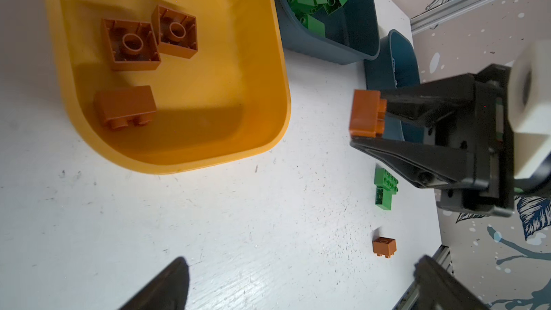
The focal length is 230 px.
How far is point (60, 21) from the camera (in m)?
0.119
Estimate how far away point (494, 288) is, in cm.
69.0
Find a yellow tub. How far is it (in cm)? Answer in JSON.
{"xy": [221, 93], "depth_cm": 25.1}
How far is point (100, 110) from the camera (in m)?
0.160
